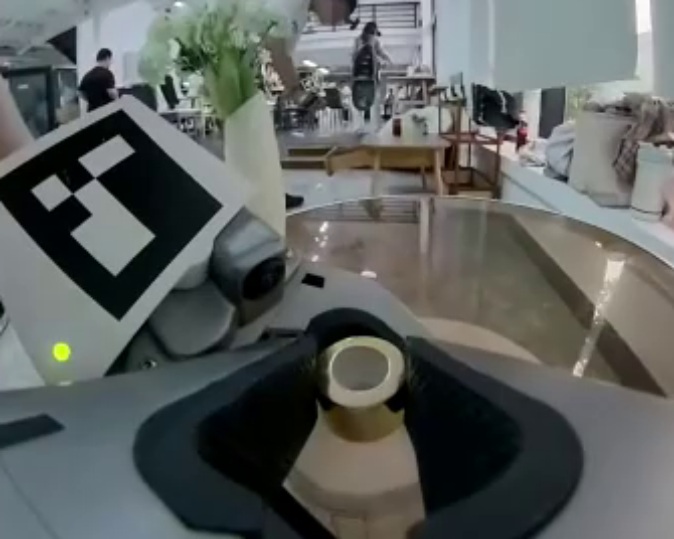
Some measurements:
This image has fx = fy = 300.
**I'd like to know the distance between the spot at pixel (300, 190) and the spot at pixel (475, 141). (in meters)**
about 1.59m

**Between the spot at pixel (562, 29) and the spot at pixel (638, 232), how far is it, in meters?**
about 1.18m

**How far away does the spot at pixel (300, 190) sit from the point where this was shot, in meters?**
about 2.63m

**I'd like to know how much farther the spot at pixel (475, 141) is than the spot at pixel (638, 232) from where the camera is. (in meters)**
about 1.00m

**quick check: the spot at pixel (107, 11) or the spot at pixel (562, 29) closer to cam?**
the spot at pixel (562, 29)

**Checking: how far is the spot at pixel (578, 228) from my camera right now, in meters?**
about 0.43m

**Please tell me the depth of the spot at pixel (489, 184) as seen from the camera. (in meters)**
about 1.75m

